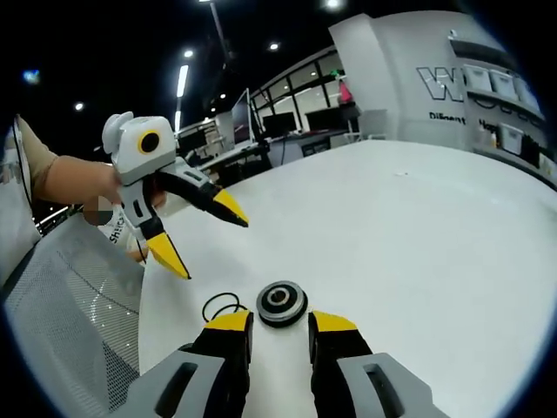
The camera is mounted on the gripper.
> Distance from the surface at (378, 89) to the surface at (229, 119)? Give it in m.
My estimate is 3.86 metres.
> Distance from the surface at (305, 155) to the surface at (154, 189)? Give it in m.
My estimate is 2.02 metres.
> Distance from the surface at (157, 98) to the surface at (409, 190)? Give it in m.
My estimate is 4.03 metres.
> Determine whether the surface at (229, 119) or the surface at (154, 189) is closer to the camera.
The surface at (154, 189), I think.
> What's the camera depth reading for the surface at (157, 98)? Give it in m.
2.33 metres or so.
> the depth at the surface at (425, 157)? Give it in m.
The camera is 0.47 metres from the surface at (425, 157).
